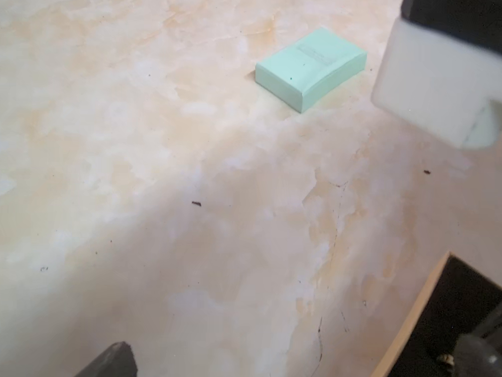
the mint green box @ (322, 61) breadth:
5.0 cm
sensor-to-mint green box @ (322, 61) distance:
26.5 cm
